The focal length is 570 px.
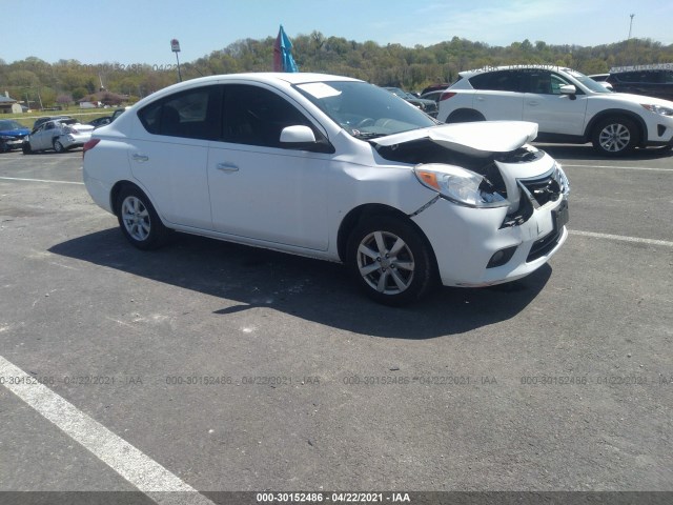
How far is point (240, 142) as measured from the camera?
199 inches

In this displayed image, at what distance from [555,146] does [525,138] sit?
367 inches

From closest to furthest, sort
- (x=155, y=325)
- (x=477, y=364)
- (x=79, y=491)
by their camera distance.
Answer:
(x=79, y=491) < (x=477, y=364) < (x=155, y=325)

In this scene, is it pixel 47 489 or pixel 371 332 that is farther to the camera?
pixel 371 332

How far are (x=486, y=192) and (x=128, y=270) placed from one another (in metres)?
3.56

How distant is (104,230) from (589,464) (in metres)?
6.36

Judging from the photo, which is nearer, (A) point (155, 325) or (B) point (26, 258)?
(A) point (155, 325)

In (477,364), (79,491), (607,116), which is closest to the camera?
(79,491)

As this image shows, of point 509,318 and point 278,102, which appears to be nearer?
point 509,318

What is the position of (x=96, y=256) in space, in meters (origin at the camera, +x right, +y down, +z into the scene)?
(-2.62, 0.04, 6.18)

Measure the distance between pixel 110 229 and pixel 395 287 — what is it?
4.51 metres

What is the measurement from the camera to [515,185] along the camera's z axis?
4082mm

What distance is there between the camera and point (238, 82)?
5.14m

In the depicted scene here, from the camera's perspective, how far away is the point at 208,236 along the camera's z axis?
5508 mm

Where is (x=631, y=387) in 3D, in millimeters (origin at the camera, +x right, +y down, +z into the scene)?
(1651, 756, 3170)

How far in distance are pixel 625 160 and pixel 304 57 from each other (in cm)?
2016

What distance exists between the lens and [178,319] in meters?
4.40

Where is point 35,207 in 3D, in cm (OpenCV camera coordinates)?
(-490, -73, 922)

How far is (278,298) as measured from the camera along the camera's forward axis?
470 cm

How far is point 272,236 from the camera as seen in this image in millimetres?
4922

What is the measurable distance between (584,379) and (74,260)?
5144mm

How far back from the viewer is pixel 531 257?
4191 millimetres

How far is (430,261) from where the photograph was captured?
4109mm
